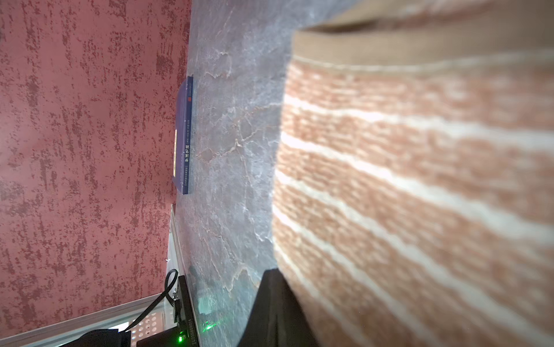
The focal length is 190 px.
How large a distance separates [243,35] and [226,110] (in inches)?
2.37

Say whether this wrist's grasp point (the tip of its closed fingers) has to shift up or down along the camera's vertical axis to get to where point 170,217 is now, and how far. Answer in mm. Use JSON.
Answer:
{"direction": "down", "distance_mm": 66}

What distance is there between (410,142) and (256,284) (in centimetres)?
12.3

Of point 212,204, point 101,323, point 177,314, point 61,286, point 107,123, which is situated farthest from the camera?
point 101,323

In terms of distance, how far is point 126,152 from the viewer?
0.432 meters

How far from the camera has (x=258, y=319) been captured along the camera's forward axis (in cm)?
6.5

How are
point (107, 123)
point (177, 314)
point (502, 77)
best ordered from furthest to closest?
1. point (107, 123)
2. point (177, 314)
3. point (502, 77)

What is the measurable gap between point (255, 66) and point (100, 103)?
414 millimetres

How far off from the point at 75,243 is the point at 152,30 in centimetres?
46.5

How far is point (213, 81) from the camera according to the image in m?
0.222

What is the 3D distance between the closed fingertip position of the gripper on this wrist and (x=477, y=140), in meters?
0.089

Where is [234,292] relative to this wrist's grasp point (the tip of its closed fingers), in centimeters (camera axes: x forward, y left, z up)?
(6.8, 3.3, -4.5)

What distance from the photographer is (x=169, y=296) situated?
0.357 m

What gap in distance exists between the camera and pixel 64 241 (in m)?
0.426

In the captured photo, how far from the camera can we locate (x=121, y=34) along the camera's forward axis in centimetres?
36.7

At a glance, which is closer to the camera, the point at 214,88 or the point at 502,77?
the point at 502,77

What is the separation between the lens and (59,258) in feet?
1.415

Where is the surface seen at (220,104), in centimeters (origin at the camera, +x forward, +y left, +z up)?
(20.1, 5.5, 6.4)

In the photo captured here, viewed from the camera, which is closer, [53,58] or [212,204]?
[212,204]

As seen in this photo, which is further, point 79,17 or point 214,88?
point 79,17

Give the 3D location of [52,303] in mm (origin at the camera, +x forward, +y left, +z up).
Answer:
(452, 517, -287)

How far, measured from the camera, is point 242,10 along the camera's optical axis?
0.157m

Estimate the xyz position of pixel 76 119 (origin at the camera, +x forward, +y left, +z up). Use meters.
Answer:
(0.372, 0.379, 0.092)

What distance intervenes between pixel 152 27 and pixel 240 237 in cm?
44.8

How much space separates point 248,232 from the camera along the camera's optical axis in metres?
0.143

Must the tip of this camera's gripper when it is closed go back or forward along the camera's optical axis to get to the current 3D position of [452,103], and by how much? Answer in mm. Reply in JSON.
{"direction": "back", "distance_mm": 49}

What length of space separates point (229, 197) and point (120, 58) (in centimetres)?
39.9
